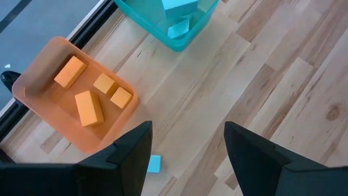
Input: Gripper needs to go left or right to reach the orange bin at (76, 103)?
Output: left
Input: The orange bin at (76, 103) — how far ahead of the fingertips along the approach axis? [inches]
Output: approx. 7.8 in
